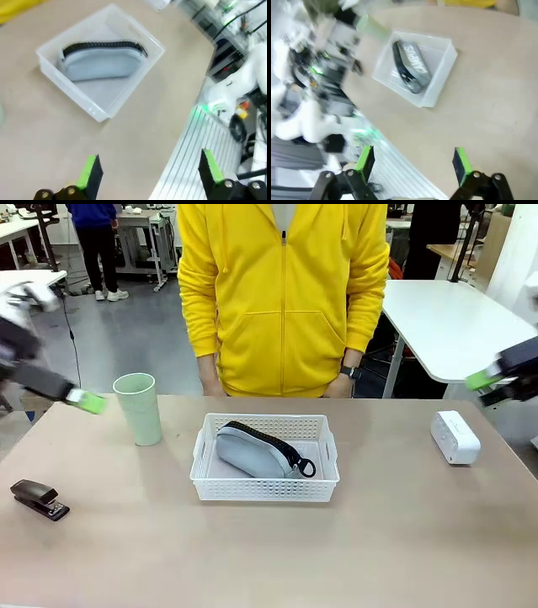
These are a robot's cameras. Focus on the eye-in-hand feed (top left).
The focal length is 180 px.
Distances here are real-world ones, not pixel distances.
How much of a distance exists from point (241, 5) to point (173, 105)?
1634 mm

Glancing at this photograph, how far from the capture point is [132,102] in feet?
1.61

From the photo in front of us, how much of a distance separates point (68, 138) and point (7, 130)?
5.44 inches

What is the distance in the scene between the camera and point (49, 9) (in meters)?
0.48

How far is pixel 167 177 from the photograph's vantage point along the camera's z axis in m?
0.59

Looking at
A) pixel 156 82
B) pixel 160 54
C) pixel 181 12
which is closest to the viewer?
pixel 160 54

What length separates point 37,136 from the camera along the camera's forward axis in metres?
0.34

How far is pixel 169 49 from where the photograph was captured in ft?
2.15

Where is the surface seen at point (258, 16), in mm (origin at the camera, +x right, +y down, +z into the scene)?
(1851, -1250, 2054)

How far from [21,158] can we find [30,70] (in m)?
0.21

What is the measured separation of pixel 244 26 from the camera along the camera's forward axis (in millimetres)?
1688

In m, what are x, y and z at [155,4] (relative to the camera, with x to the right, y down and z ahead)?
(0.095, -0.425, 0.726)

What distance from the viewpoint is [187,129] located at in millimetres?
729

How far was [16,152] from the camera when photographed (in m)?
0.31

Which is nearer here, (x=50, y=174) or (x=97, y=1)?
(x=50, y=174)

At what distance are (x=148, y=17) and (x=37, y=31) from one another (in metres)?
0.42

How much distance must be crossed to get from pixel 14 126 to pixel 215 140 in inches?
31.28

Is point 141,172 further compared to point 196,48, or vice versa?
point 196,48

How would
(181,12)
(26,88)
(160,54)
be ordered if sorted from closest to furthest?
1. (26,88)
2. (160,54)
3. (181,12)

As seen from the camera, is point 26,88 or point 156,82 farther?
point 156,82

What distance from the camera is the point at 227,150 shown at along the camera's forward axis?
0.81 meters

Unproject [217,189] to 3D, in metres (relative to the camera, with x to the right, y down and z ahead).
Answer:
(0.046, 0.049, 0.083)

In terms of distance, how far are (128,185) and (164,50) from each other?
1.223 feet
